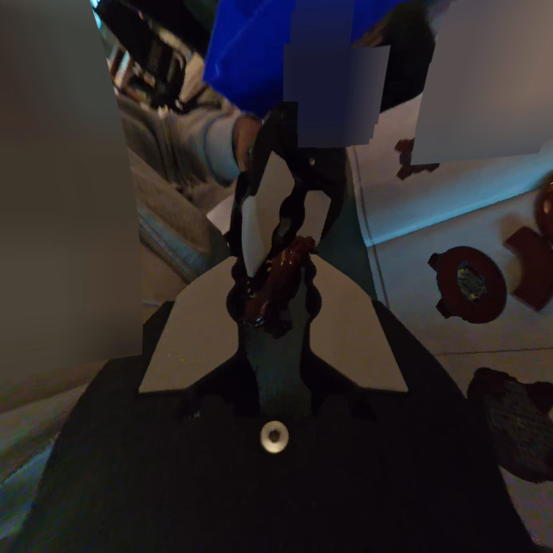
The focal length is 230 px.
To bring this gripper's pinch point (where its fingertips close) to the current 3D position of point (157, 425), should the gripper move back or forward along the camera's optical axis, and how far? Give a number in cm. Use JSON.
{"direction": "back", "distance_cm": 8.9}

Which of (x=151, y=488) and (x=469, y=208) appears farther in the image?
(x=469, y=208)

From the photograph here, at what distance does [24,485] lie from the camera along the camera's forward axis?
0.490ft

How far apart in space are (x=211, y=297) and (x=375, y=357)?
6.3cm

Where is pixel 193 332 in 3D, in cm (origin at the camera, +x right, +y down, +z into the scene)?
(-2.8, 1.9, 7.8)

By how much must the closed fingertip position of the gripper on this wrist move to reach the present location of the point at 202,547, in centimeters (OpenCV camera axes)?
(-1.1, 5.3, -10.7)

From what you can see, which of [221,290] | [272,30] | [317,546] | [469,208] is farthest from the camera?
[272,30]

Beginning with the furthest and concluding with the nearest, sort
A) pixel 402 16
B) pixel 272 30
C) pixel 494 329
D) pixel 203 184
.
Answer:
pixel 203 184 → pixel 272 30 → pixel 494 329 → pixel 402 16

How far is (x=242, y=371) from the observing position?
29.2 centimetres

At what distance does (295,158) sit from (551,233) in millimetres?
172

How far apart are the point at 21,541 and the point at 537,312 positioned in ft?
0.76

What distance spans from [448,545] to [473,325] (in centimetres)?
16.6

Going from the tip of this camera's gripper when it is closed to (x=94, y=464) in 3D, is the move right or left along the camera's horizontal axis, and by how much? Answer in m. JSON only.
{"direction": "left", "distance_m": 0.037}

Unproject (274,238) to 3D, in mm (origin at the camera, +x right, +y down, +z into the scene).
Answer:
(-2, -28, 172)

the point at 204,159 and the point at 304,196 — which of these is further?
the point at 204,159

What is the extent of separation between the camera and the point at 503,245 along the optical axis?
160 mm

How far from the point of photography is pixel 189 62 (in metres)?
3.19

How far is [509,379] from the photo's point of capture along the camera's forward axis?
5.67 inches

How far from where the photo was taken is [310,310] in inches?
4.09

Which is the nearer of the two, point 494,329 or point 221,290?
point 221,290

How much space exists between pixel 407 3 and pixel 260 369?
1.012ft

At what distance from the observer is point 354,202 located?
9.71 inches

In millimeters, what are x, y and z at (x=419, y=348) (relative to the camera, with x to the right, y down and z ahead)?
(45, 23, 74)

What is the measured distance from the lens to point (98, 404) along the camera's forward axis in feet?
0.19

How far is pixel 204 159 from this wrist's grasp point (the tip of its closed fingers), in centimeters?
23.0

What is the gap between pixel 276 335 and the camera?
5.62 inches

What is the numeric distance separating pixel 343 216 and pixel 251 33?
243 millimetres
